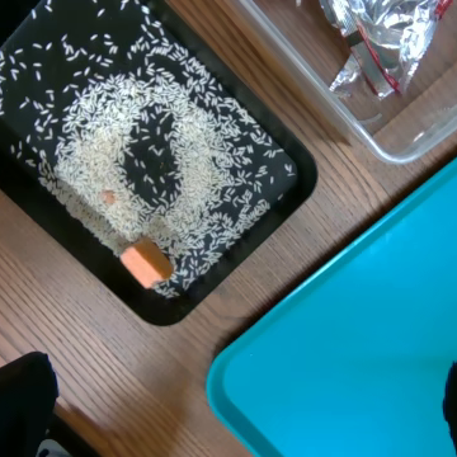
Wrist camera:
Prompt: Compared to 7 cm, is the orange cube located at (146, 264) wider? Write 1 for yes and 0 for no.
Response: 0

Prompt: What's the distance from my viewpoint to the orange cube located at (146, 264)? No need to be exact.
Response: About 32 cm

